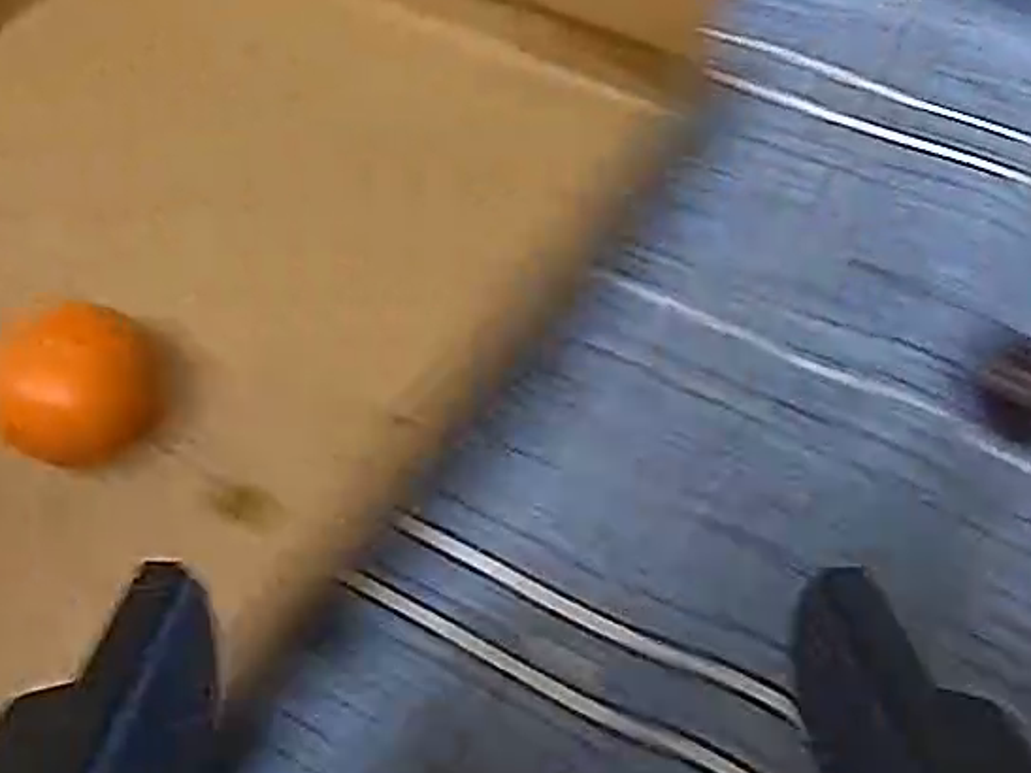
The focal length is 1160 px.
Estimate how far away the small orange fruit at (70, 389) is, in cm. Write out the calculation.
True span: about 3.1 cm
Edges: (70, 302), (70, 468)
Apparent span = 468 - 302 = 166 px
Distance = focal length * true span / apparent span = 1160 * 3.1 / 166 = 21.7 cm
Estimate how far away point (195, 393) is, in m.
0.23
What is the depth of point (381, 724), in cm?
18.7
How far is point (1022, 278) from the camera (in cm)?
23.7
